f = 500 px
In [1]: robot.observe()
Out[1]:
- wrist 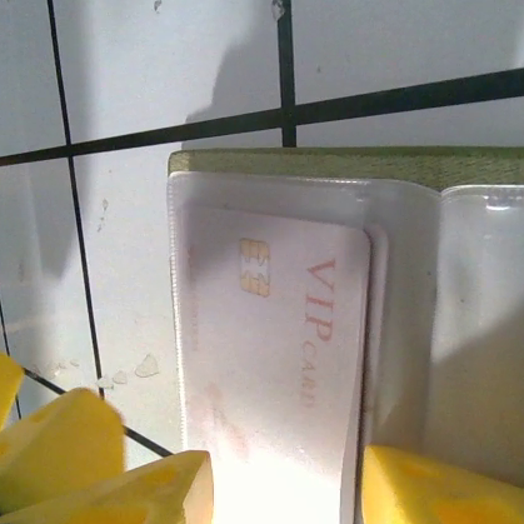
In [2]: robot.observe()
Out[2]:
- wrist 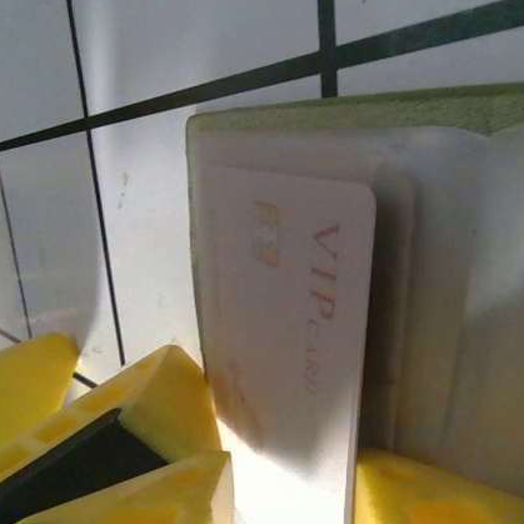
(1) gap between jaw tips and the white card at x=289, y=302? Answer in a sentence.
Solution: The straight-line distance between the gripper tips and the white card at x=289, y=302 is 33 millimetres.
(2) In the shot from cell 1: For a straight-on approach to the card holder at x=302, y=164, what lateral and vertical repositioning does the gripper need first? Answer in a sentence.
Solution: The sideways and vertical offset from the gripper's axis to the card holder at x=302, y=164 is 3 millimetres right and 51 millimetres up.
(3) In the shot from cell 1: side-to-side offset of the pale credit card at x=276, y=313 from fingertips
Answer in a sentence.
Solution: Measured sideways from the fingers, the position of the pale credit card at x=276, y=313 is 2 millimetres left.
